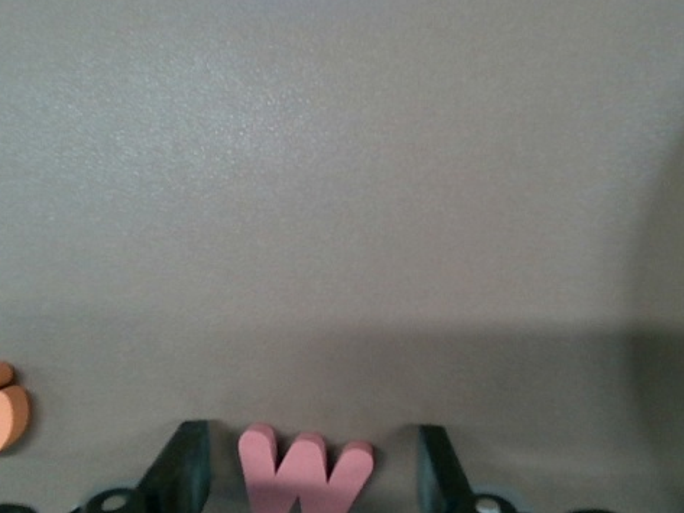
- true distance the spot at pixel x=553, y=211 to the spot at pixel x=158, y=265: 11 centimetres
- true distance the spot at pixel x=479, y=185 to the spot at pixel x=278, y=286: 6 centimetres
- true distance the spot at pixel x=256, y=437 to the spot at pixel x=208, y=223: 6 centimetres
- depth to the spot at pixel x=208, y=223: 16 centimetres
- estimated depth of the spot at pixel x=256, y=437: 15 centimetres
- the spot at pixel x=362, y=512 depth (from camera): 15 centimetres
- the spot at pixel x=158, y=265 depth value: 16 centimetres
